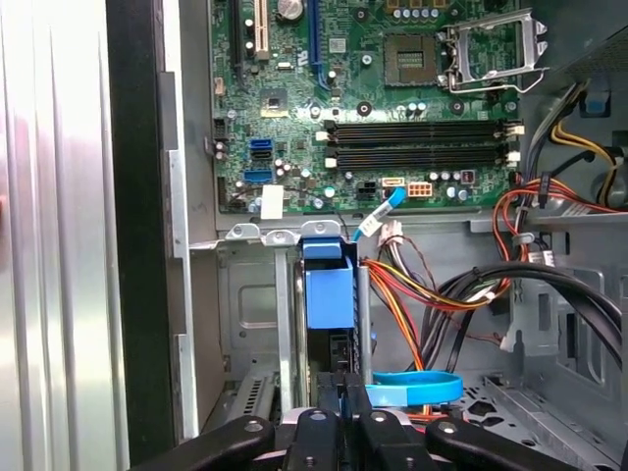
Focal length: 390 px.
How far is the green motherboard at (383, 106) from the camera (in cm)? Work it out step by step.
Real span: about 24.7 cm
Edge pixels: (213, 106), (517, 106)
Span in the image = 517 - 213 = 304 px
Distance from the camera = focal length * real span / span in the image = 390 * 24.7 / 304 = 31.7 cm
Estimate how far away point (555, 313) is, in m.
0.274
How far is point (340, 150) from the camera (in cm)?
30.8
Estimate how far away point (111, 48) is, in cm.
15.3
